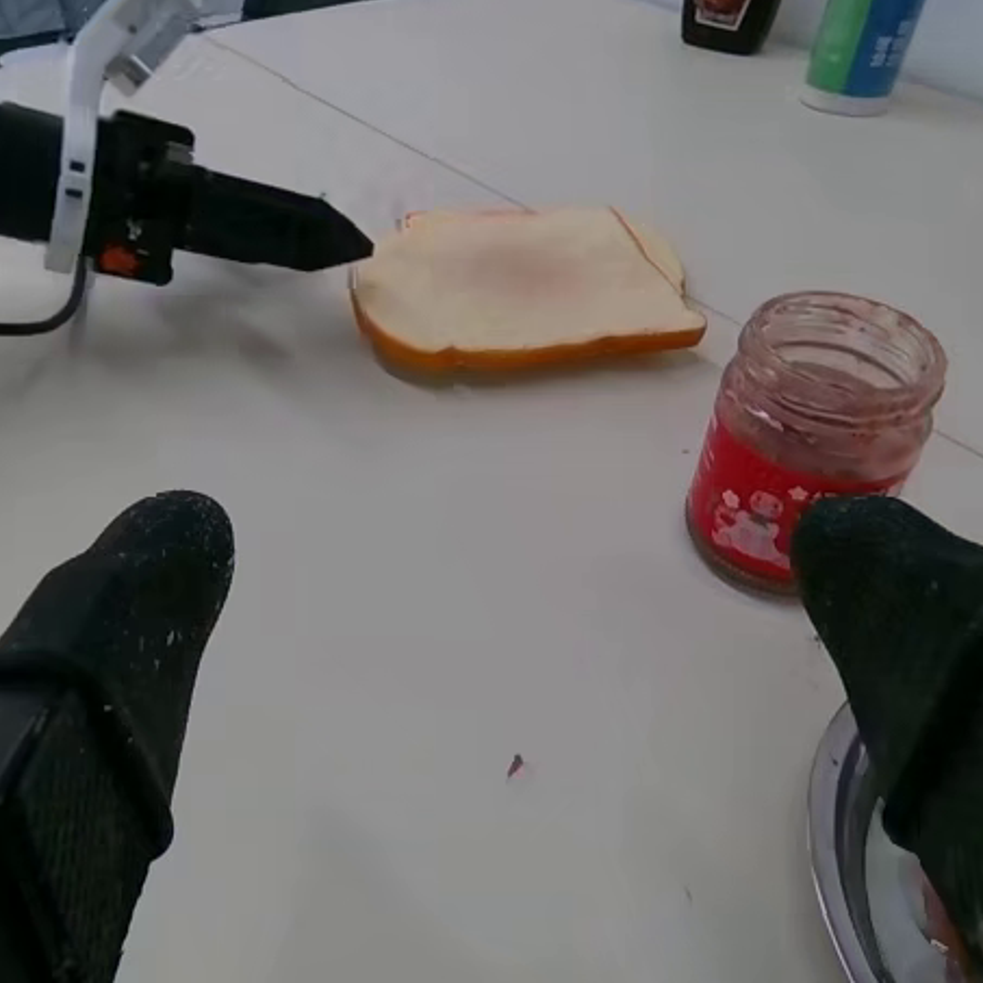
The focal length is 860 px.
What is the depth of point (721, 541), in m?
0.268
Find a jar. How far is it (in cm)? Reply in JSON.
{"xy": [832, 387], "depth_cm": 22.4}
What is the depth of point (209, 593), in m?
0.094
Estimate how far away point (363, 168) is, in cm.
50.9
